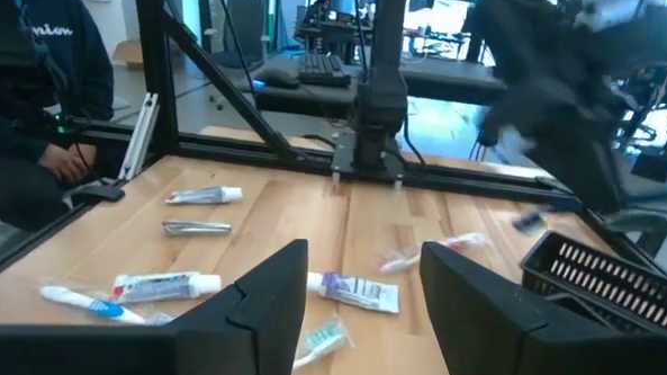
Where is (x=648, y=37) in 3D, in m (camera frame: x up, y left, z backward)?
(0.099, -0.209, -0.240)

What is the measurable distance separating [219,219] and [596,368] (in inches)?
18.81

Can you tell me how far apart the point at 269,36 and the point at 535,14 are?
3811 mm

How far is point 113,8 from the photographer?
155.17 inches

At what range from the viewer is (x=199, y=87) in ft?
12.259

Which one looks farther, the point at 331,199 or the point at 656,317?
the point at 331,199

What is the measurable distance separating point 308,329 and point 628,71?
1.062 ft

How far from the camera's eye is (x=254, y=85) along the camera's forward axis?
0.932 m

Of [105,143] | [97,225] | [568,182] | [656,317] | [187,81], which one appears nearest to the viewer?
[568,182]

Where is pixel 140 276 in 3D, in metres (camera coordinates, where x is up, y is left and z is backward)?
(-0.088, 0.191, -0.361)

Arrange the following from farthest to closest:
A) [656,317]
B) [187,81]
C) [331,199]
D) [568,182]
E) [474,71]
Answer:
[187,81] > [474,71] > [331,199] > [656,317] > [568,182]

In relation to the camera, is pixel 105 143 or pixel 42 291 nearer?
pixel 42 291

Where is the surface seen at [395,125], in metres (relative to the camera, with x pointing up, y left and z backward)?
(0.103, -0.103, -0.610)

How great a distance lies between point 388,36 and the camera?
1.819ft

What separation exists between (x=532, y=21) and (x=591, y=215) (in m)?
0.427

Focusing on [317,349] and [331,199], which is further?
[331,199]

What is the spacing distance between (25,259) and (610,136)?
0.544m

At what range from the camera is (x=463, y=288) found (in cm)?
7.7

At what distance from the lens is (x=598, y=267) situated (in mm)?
409

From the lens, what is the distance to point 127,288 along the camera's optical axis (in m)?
0.348

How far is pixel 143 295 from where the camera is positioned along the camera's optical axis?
13.36 inches

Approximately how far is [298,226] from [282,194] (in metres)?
0.094

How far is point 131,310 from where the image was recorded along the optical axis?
1.087 ft
